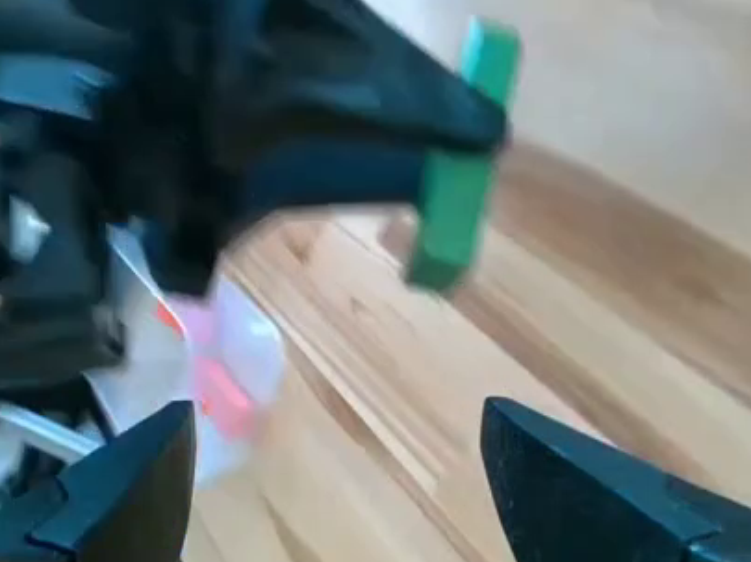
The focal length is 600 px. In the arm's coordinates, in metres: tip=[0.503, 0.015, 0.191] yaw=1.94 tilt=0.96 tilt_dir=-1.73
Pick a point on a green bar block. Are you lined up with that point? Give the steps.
Green bar block: at (458, 173)
Spot straight below the gripper: (700, 388)
Error right in the image ≈ -0.012 m
Error up in the image ≈ 0.059 m
Image right, in the arm's axes = (cos(yaw), sin(yaw)) = (cos(1.94), sin(1.94)) = (-0.361, 0.933)
Image up, in the arm's axes = (-sin(yaw), cos(yaw)) = (-0.933, -0.361)
Move = error right · image right + error up · image up = -0.012 · (-0.361, 0.933) + 0.059 · (-0.933, -0.361) = (-0.051, -0.032) m
Target = tip + move = (0.503, 0.015) + (-0.051, -0.032) = (0.452, -0.017) m
Length of the move = √((-0.051)² + (-0.032)²) = 0.060 m
Lined up (within 0.02 m)? 0.060 ≥ 0.02, so no
